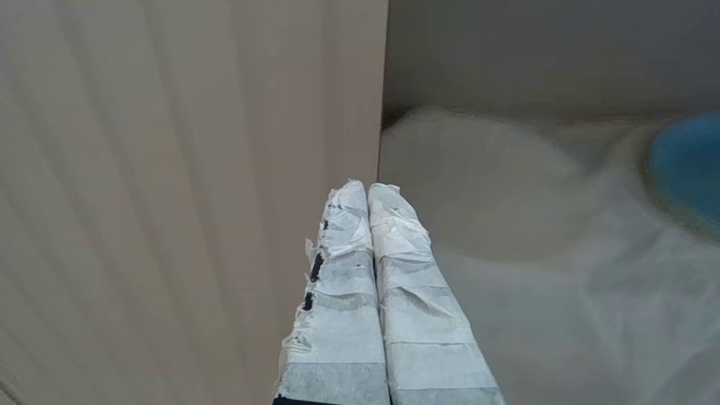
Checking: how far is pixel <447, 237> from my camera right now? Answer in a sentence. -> The picture puts pixel <447, 237> at a depth of 41.0 centimetres.
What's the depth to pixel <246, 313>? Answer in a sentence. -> The distance from the camera to pixel <246, 313> is 35.1 centimetres.
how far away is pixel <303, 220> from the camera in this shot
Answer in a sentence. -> Pixel <303, 220> is at a depth of 29.4 centimetres.
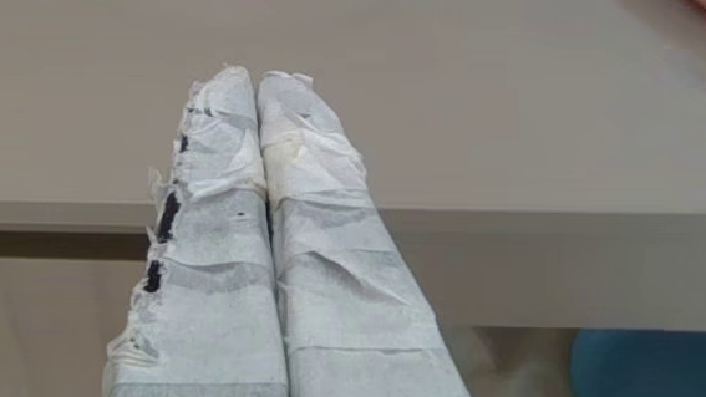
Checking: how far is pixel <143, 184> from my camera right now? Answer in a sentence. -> The picture puts pixel <143, 184> at a depth of 30.8 centimetres.
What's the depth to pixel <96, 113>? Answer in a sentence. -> The distance from the camera to pixel <96, 113> is 33.2 centimetres.
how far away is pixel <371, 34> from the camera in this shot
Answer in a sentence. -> Pixel <371, 34> is at a depth of 40.0 centimetres.
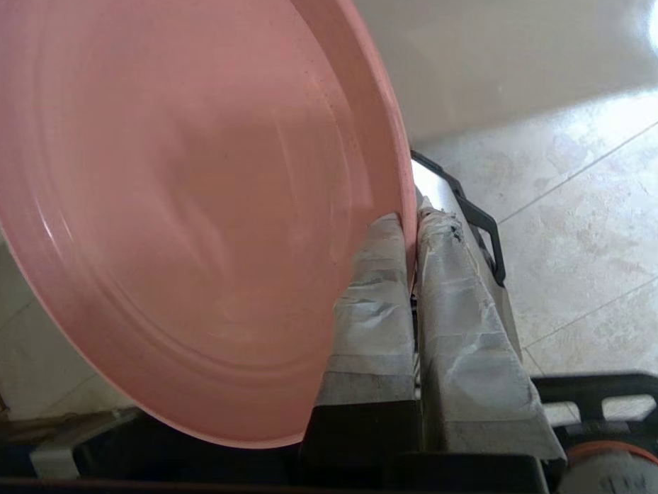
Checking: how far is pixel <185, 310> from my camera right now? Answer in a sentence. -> The picture puts pixel <185, 310> at a depth of 21.2 centimetres.
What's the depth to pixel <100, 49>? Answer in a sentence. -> The distance from the camera to pixel <100, 49> is 18.1 centimetres.
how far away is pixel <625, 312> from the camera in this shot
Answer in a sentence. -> Pixel <625, 312> is at a depth of 101.5 centimetres.
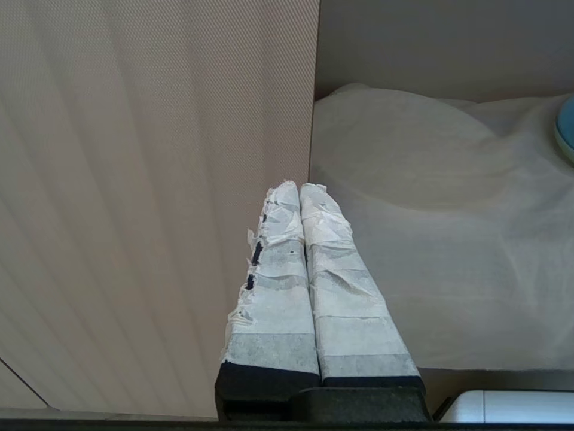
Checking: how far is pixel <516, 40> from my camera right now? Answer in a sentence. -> The picture puts pixel <516, 40> at a depth of 55.6 centimetres.
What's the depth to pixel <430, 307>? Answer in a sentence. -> The distance from the camera to pixel <430, 307> is 39.2 centimetres.
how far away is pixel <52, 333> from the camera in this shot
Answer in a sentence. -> Pixel <52, 333> is at a depth of 38.9 centimetres.
